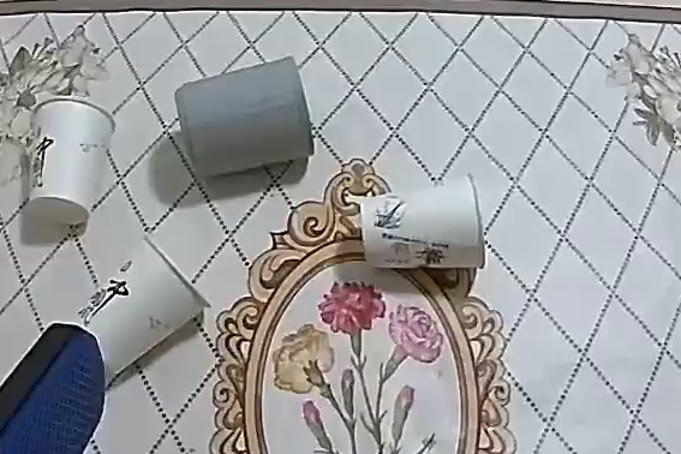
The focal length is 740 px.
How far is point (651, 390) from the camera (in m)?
0.530
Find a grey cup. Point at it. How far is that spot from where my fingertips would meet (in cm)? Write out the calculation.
Where the fingertips would meet: pixel (417, 325), depth ≈ 12.9 cm
Grey cup: pixel (246, 119), depth ≈ 57.8 cm
Forward = object depth − fingertip depth = 57.8 − 12.9 = 44.9 cm
Right of the fingertips ≈ -13.1 cm
Down from the fingertips ≈ -3.8 cm
Distance = √(forward² + right² + down²) = √(44.9² + (-13.1)² + (-3.8)²) = 46.9 cm
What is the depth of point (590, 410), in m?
0.518
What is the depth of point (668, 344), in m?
0.555
